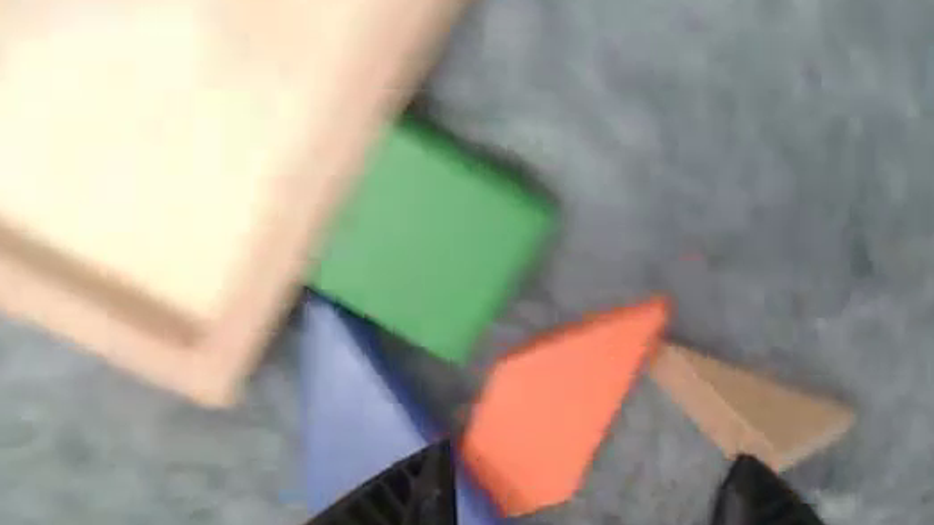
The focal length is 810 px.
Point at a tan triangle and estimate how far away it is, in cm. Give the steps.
Position in the image: (758, 409)
Endpoints: (657, 383), (830, 445)
Size in the image = √((830 - 657)² + (445 - 383)²) = 184 px
Physical size ≈ 3.6 cm
Depth = focal length × physical size / size in the image = 810 × 3.6 / 184 = 15.8 cm
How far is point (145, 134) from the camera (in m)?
0.149
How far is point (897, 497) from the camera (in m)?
0.181
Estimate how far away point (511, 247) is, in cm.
14.7
